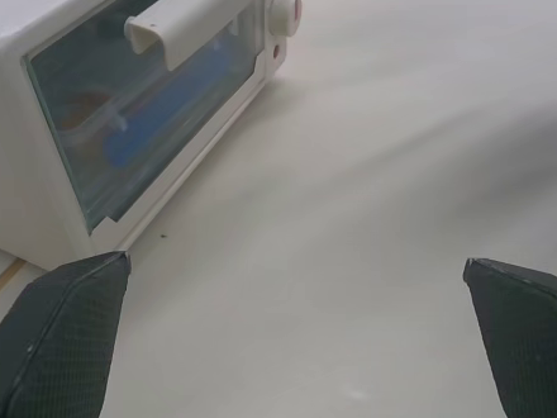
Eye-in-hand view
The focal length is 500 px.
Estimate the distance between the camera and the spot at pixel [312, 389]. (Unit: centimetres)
29.3
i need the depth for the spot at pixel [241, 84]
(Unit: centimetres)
43.3
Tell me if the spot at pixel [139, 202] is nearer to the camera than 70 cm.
Yes.
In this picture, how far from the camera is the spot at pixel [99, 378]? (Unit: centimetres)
8.1
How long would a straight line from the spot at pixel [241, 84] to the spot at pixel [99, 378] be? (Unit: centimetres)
37.7
